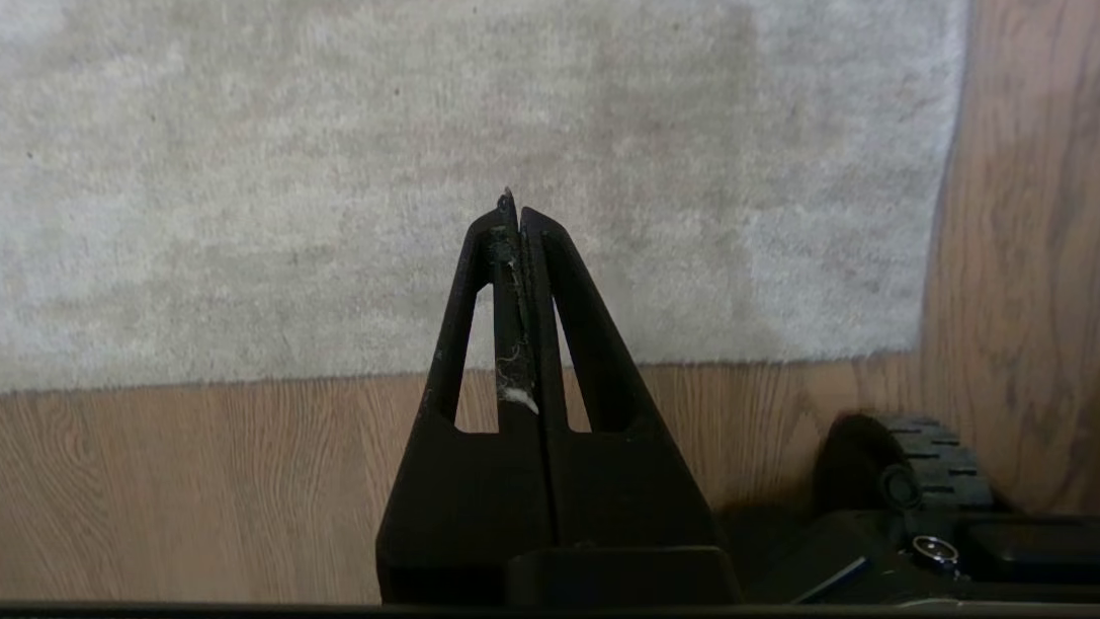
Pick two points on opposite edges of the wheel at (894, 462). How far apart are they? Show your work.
Physical size: about 12.7 cm
Opposite edges: (816, 464), (976, 461)
Apparent size = sqrt((976 - 816)^2 + (464 - 461)^2) = 160 px
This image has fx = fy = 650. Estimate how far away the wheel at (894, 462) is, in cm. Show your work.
Depth = focal length * physical size / apparent size = 650 * 12.7 / 160 = 51.6 cm
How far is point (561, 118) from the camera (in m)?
0.517
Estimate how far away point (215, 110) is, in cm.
52.8
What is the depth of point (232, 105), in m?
0.527
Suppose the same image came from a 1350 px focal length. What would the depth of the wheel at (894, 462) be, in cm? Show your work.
Depth = focal length * physical size / apparent size = 1350 * 12.7 / 160 = 107.2 cm
